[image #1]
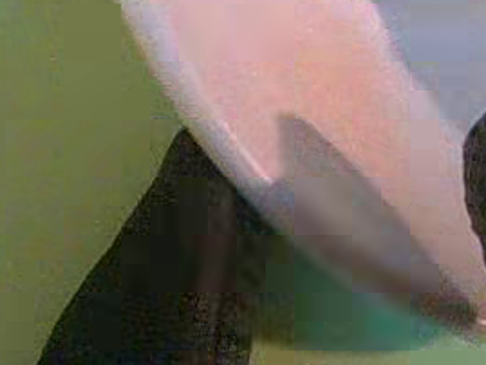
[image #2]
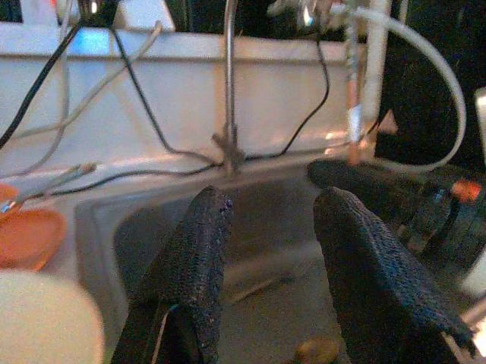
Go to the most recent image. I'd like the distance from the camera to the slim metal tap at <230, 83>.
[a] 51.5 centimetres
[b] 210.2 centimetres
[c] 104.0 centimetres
a
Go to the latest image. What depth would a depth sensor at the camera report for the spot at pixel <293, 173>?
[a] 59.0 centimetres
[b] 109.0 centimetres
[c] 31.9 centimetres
a
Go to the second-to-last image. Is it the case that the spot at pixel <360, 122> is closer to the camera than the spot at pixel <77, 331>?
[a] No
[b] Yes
a
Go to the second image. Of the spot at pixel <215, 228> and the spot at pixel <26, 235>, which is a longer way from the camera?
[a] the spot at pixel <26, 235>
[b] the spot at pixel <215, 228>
a
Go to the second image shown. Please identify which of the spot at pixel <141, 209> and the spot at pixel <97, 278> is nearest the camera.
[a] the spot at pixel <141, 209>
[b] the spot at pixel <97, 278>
b
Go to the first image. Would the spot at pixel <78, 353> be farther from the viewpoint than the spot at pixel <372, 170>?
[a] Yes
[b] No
b
